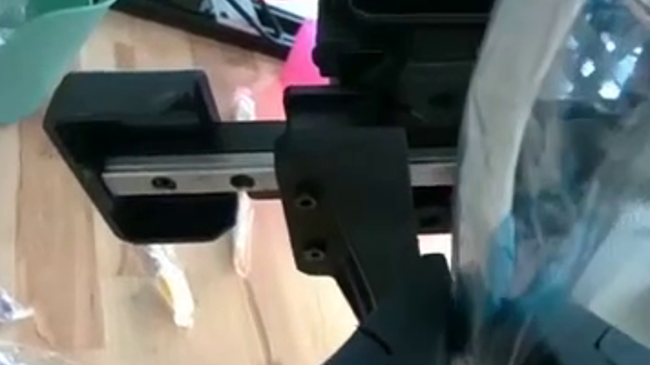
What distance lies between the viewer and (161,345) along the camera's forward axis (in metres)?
0.381

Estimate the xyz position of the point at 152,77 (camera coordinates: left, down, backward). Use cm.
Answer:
(4.0, -2.5, -14.9)

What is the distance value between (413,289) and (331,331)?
380 mm

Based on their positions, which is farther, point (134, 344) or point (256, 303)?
point (256, 303)

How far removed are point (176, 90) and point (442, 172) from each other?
0.227 feet

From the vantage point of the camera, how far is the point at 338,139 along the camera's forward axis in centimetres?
13.3

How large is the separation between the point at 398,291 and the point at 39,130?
0.413m

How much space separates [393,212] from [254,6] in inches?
22.02

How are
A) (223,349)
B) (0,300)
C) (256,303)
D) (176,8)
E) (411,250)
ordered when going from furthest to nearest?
1. (176,8)
2. (256,303)
3. (223,349)
4. (0,300)
5. (411,250)

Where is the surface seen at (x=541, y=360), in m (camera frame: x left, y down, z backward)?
(-0.027, 0.022, -0.071)

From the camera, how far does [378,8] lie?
14.4 cm

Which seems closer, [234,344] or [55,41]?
[55,41]

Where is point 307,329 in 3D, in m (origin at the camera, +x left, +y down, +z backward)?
(0.011, 0.108, -0.444)

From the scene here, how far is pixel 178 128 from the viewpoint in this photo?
0.503ft

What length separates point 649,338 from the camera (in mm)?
2483

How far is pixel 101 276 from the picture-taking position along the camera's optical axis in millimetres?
392

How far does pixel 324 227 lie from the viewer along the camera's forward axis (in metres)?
0.149

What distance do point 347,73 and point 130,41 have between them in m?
0.453

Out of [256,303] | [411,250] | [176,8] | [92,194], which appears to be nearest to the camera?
[411,250]

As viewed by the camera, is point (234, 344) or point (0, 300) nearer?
point (0, 300)

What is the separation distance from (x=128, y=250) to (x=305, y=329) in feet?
0.437

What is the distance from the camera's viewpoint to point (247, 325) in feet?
1.382

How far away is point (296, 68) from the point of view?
617 mm
